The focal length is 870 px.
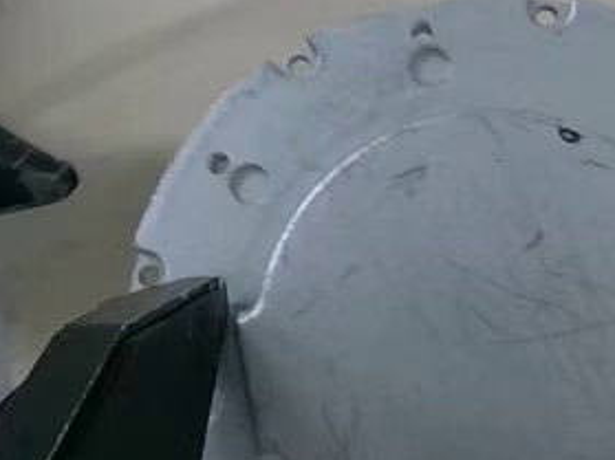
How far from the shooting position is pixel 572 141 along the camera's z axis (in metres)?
0.10

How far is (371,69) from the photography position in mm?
106

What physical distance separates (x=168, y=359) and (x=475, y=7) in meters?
0.06

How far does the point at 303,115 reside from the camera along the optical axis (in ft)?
0.35

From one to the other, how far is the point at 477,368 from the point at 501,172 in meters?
0.02

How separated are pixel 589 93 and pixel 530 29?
0.44 inches

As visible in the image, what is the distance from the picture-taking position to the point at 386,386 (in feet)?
0.31

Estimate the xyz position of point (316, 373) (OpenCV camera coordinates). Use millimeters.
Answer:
(1, 16, 97)

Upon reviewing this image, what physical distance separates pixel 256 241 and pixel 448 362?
2.7 cm

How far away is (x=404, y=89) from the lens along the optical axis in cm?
10.4

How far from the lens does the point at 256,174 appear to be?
106 millimetres

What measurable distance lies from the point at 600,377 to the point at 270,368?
1.45 inches

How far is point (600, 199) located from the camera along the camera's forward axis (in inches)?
3.76

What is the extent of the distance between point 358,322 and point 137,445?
0.099 ft

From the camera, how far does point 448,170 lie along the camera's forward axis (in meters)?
0.10

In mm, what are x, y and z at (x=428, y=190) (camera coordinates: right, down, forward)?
(14, -5, 100)

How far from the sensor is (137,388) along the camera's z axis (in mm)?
77

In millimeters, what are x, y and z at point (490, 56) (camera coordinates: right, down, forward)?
(23, -21, 103)
